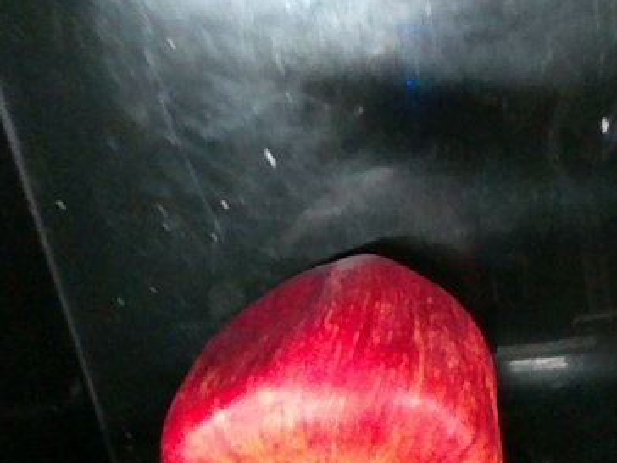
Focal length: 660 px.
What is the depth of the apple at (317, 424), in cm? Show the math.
Real size ≈ 6.1 cm
Edges: (165, 424), (499, 424)
Size in the image = 499 - 165 = 334 px
Depth = focal length · real size / size in the image = 660 · 6.1 / 334 = 12.1 cm
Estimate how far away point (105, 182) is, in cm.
16.7
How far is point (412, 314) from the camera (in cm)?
13.2
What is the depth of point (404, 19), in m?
0.15
